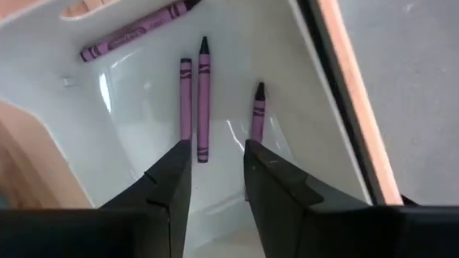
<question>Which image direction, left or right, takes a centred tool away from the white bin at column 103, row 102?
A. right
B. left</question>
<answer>A. right</answer>
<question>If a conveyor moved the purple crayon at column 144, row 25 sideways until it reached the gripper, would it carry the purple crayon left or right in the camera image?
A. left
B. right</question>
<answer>B. right</answer>
